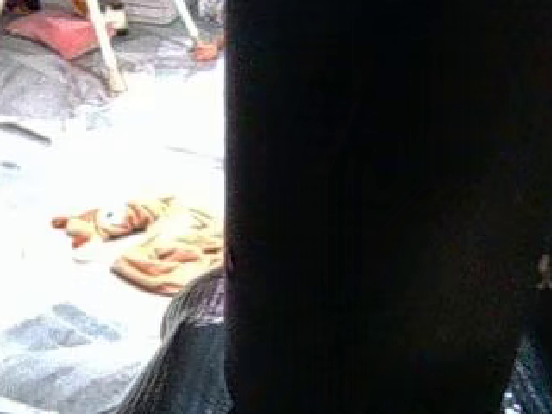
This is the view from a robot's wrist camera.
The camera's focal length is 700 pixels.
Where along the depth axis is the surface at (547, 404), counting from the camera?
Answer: Somewhere near 2.4 in.
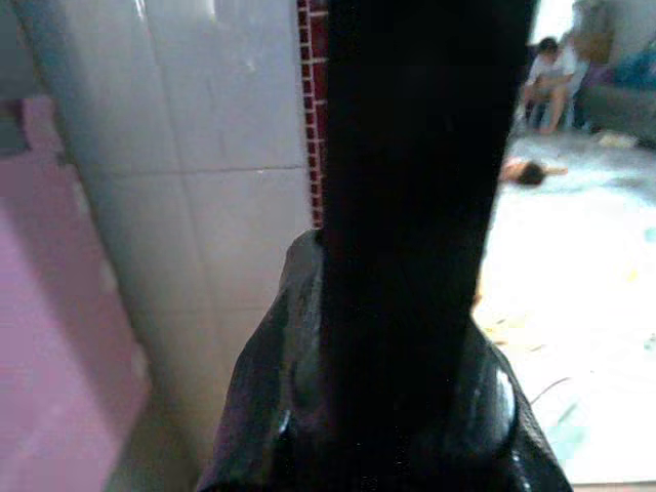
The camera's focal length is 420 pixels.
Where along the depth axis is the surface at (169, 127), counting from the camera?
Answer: Somewhere near 22.4 in.
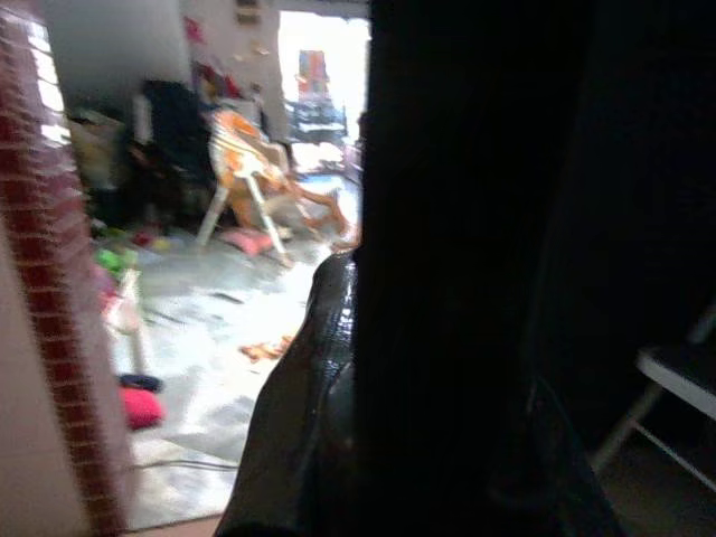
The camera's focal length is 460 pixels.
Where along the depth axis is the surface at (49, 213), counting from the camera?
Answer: Somewhere near 31.3 in.
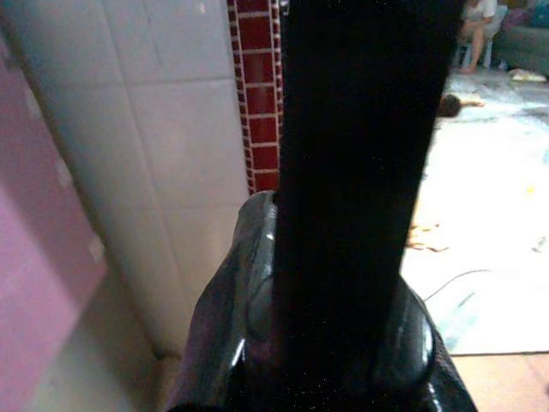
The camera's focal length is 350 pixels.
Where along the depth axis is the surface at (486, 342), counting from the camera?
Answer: Somewhere near 36.5 in.
